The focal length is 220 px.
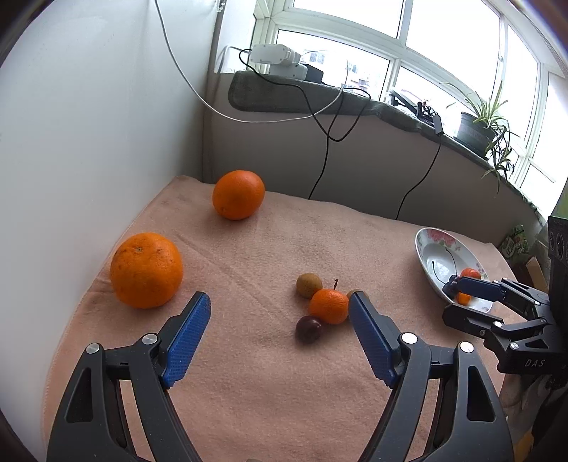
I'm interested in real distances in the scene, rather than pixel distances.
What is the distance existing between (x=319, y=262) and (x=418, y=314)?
0.14 m

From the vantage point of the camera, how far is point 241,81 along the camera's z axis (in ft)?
1.14

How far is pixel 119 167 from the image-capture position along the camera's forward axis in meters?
0.18

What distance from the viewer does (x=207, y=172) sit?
1.597 feet

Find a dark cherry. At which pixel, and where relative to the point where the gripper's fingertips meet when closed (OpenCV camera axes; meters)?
(309, 328), offset (0.026, 0.043, 0.042)

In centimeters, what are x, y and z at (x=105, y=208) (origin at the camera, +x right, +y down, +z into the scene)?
(-18.3, -2.9, 17.3)

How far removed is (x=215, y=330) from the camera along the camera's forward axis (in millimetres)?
169

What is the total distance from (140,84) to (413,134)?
51.7 centimetres

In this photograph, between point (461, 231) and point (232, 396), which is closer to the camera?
point (232, 396)

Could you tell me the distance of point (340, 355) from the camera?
0.17 m

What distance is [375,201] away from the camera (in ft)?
1.63

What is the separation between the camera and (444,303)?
0.23 m

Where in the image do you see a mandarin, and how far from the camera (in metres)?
(328, 306), 0.180 metres

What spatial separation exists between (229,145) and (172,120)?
0.577 ft

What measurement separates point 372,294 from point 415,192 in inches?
15.17

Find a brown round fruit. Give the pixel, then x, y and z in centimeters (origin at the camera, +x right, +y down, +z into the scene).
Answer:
(309, 284), at (2.9, 4.7, 20.8)

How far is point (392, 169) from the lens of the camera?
44.3cm

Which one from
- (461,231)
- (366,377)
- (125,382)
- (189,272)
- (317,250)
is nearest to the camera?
(125,382)

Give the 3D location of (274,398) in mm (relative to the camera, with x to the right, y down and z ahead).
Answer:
(-4, 123, 132)

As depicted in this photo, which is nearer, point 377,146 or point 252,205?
point 252,205

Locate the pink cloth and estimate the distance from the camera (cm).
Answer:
(269, 372), 14.8 cm
